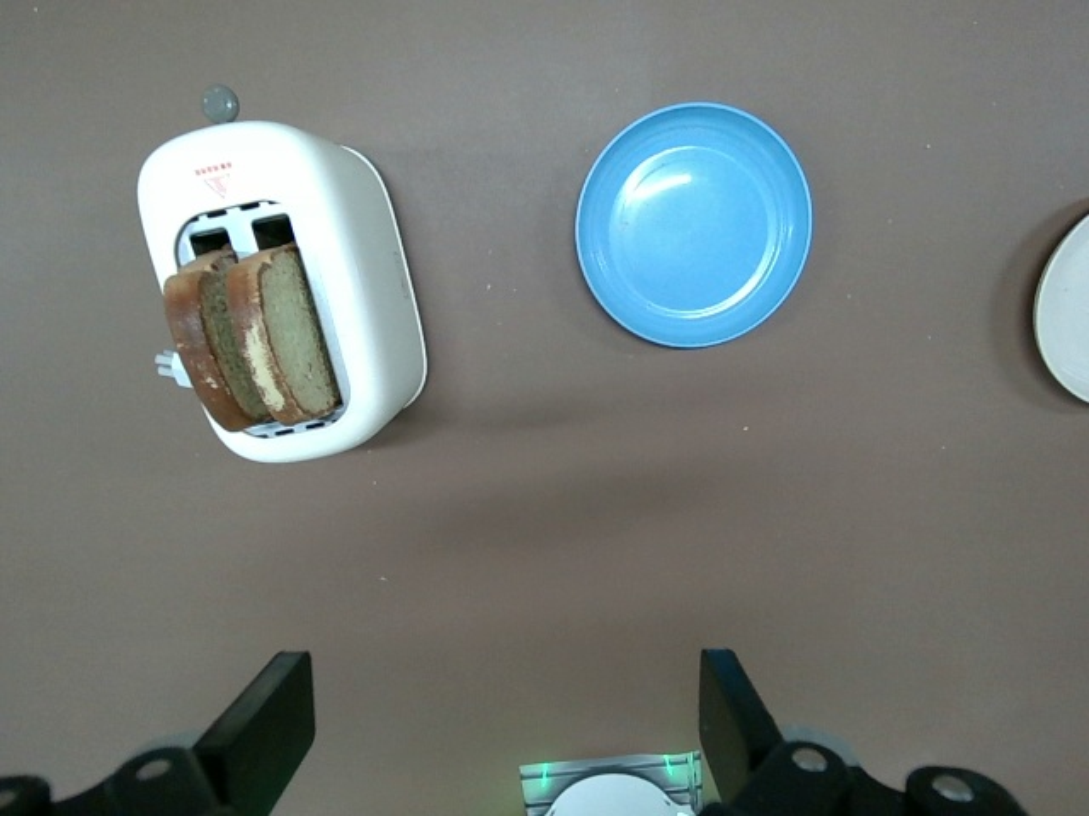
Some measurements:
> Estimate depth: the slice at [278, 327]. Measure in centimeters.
about 38.0 cm
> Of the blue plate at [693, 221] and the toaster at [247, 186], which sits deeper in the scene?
the blue plate
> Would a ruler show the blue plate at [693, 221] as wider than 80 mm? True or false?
true
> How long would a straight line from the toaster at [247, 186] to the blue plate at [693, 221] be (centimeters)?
about 34.7 cm
